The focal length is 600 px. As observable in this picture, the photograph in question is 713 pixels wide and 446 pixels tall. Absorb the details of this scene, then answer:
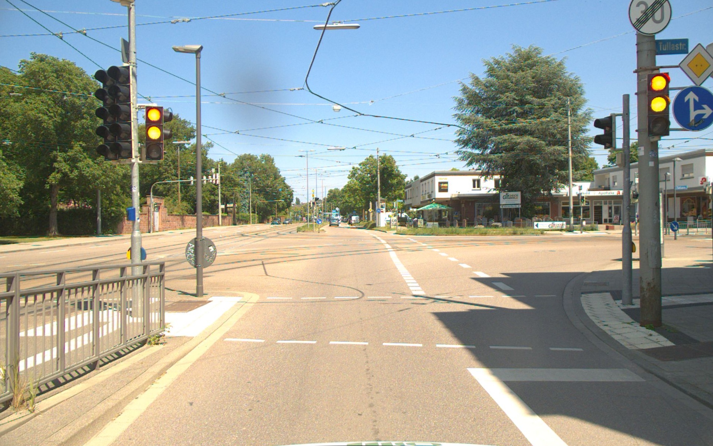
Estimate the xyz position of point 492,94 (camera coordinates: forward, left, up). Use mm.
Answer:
(62352, -13493, 12317)

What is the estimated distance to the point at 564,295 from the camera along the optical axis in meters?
11.8

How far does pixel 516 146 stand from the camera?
190 feet

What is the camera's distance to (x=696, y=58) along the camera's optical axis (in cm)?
821

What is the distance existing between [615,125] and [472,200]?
64324 millimetres

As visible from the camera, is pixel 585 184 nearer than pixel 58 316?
No

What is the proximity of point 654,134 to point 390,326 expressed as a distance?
4401 millimetres

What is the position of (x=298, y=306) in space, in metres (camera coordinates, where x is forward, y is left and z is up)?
(10.75, 1.16, -1.49)

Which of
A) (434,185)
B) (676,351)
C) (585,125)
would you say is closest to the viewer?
(676,351)

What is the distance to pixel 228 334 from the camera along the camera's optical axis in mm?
8107

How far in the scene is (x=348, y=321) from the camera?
9.11 meters

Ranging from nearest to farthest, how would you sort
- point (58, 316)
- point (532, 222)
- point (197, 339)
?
point (58, 316), point (197, 339), point (532, 222)

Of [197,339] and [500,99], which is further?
[500,99]

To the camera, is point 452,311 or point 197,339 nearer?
point 197,339

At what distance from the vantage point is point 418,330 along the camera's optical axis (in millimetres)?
8414

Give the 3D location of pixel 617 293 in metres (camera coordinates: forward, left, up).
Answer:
(11.76, -5.00, -1.37)

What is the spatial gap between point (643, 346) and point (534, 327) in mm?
1696

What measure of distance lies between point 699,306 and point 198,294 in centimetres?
880

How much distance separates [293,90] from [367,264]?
6.05 m

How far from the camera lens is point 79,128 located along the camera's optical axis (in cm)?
4811

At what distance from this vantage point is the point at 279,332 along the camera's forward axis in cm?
835

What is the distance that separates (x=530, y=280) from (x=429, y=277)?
2.57 meters

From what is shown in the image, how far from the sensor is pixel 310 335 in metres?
8.11
